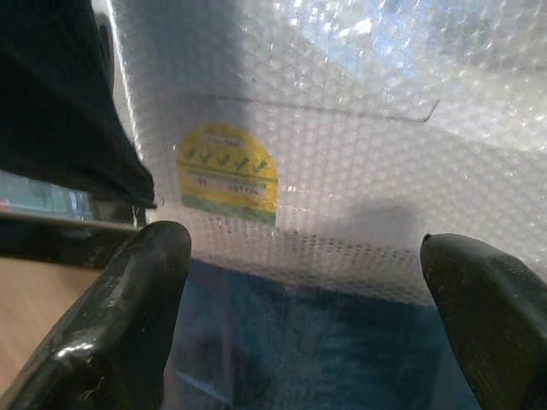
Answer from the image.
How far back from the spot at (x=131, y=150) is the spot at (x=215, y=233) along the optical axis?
It's 13.9 centimetres deeper.
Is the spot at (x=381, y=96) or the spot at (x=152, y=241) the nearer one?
The spot at (x=152, y=241) is nearer.
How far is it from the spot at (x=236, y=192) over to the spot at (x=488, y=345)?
That's roughly 21.0 centimetres.
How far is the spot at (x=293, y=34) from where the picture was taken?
Somewhere near 19.3 centimetres.
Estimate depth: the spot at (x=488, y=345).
I'd estimate 7.0 centimetres.
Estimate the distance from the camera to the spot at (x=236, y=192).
The camera is 26.3 centimetres from the spot at (x=236, y=192).
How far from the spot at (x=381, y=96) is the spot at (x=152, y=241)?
Looks like 17.3 centimetres.
